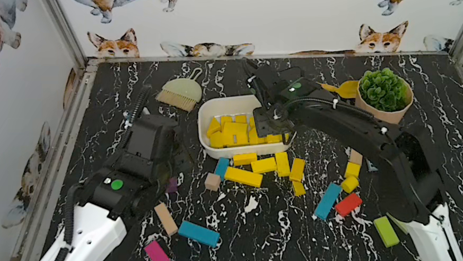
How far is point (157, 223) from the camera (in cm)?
90.2
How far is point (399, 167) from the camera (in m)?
0.565
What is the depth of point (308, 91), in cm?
72.4
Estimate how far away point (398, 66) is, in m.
1.228
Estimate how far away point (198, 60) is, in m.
1.250
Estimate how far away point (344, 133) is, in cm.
63.2
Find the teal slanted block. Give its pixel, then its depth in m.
(326, 200), 0.929 m
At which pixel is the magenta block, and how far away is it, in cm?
(154, 250), 86.1 cm
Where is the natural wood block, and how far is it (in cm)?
(168, 222), 89.8 cm
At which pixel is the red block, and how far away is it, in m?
(346, 207), 0.925 m
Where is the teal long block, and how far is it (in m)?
(202, 234), 0.880 m
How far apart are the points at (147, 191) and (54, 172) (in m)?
0.604
